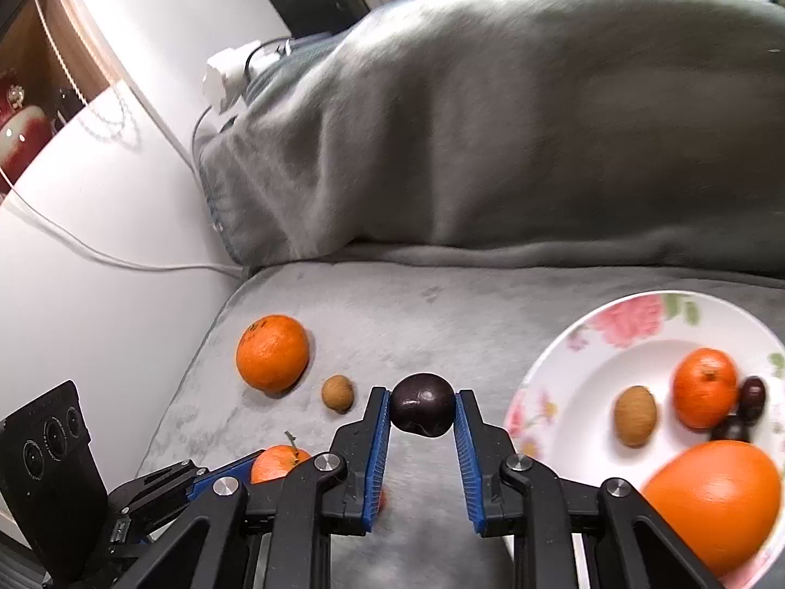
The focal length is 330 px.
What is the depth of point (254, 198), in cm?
35.7
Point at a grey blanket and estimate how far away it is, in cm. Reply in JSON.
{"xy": [588, 123], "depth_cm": 14.4}
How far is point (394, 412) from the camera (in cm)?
11.8
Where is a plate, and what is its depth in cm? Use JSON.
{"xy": [633, 340], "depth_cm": 16.1}
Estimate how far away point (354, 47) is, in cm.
17.3
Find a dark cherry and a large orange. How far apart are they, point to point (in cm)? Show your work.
Dark cherry: pixel (423, 398), depth ~ 11.5 cm
Large orange: pixel (273, 352), depth ~ 26.3 cm
Difference in the image plane ~ 12.5 cm
Depth difference = 26.3 - 11.5 = 14.8 cm
Straight-line distance = sqrt(difference in the image plane**2 + depth difference**2) = sqrt(12.5**2 + 14.8**2) = 19.4 cm
